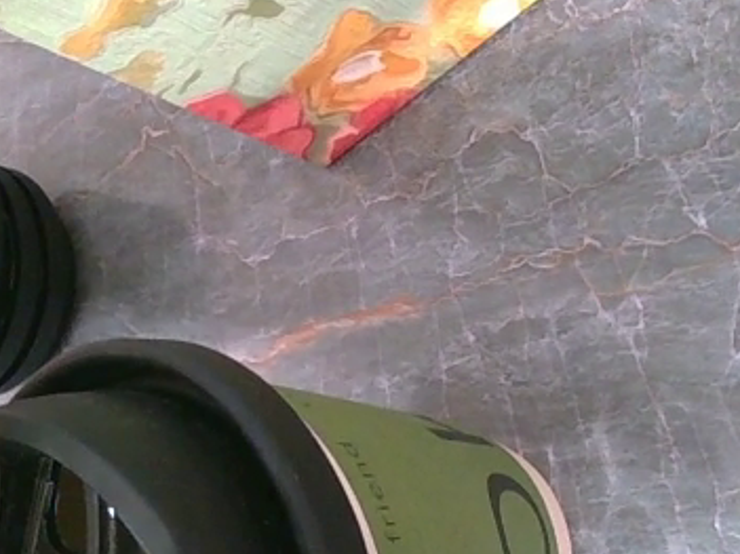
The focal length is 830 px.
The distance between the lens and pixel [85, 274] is 309 mm.
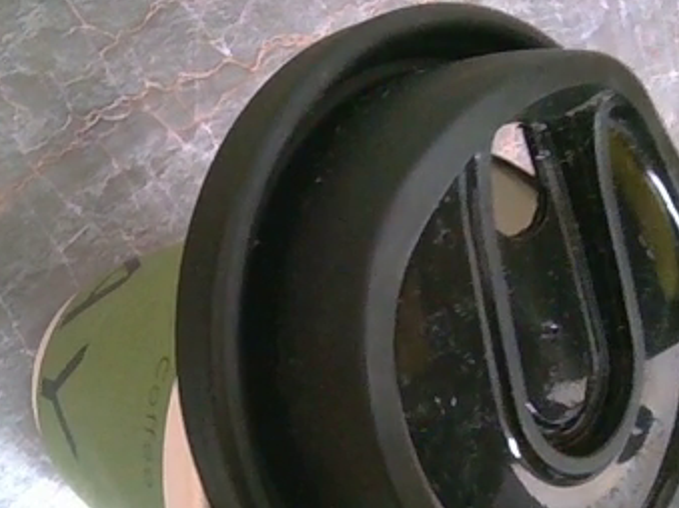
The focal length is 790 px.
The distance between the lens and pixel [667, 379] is 115 mm.
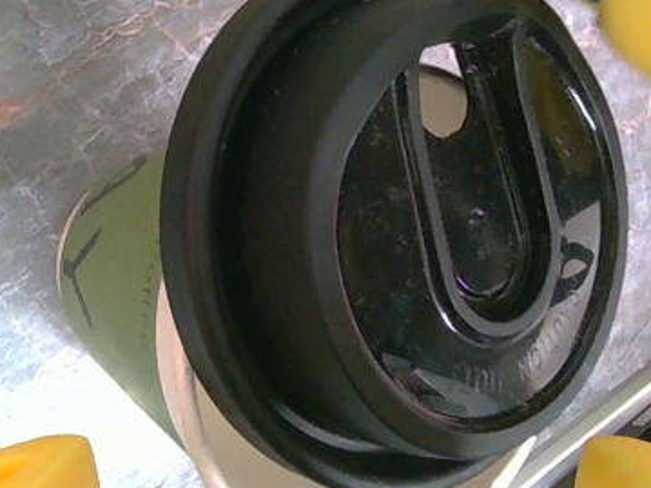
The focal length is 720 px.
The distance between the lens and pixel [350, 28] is 97 mm.
